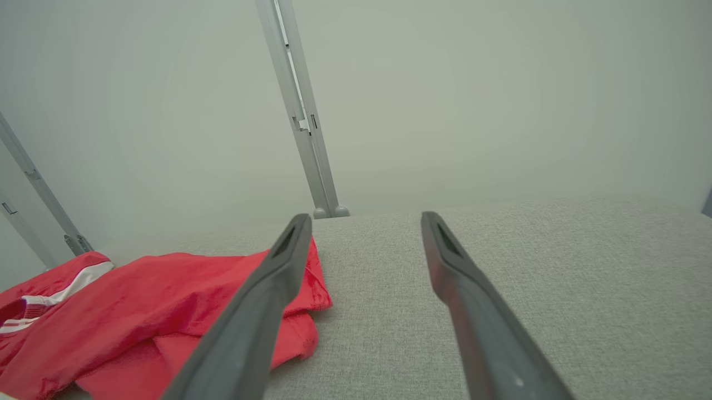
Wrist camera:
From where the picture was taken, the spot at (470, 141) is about 65.2 cm away.
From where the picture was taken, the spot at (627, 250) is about 27.8 cm away.
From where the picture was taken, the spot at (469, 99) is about 61.2 cm away.
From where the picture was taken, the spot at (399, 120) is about 65.7 cm away.
